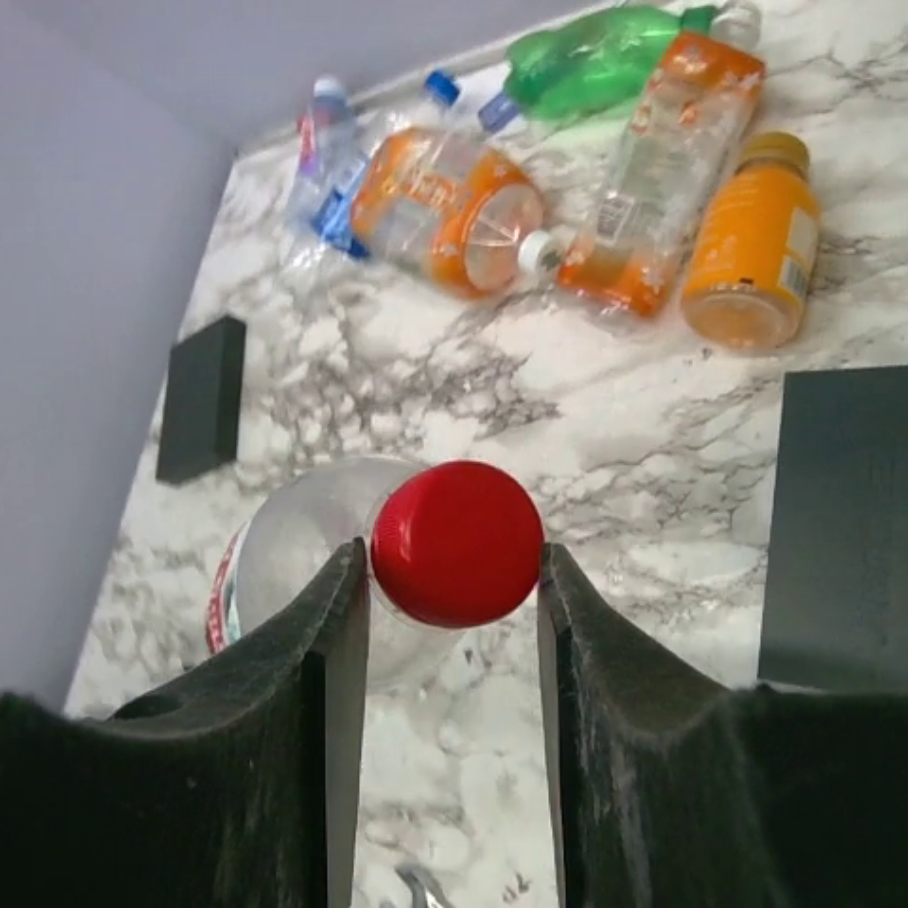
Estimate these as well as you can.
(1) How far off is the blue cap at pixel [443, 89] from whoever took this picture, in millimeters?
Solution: About 622 millimeters.
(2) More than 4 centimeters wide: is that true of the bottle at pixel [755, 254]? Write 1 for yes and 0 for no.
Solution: 1
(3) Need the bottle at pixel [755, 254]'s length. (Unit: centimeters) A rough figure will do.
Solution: About 12 centimeters.
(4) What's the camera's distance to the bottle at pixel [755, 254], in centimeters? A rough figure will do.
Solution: About 38 centimeters.
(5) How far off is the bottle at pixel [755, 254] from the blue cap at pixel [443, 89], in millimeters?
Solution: About 366 millimeters.
